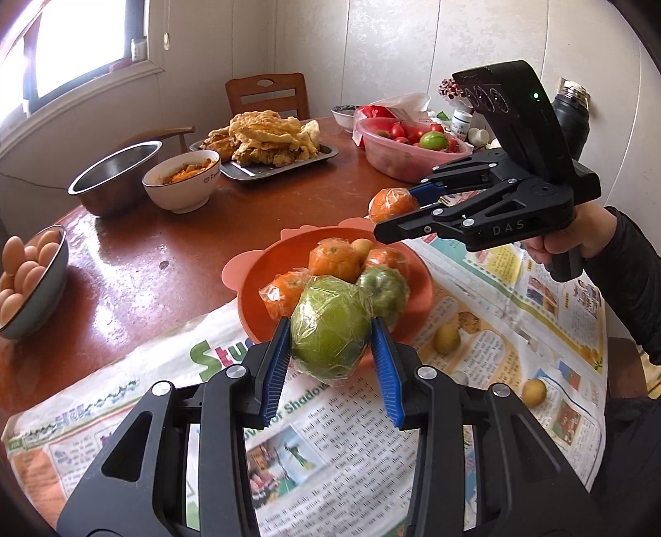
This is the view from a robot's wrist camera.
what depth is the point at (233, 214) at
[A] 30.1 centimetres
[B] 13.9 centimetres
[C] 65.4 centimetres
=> A
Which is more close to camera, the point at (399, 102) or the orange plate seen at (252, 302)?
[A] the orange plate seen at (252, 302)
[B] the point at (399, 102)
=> A
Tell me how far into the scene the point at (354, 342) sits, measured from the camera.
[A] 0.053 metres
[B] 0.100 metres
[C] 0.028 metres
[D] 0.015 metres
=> B
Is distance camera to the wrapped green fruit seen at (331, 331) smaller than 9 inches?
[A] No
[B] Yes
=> B
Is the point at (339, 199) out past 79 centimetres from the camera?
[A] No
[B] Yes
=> A
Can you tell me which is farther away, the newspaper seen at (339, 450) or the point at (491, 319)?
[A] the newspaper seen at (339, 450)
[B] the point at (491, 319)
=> B
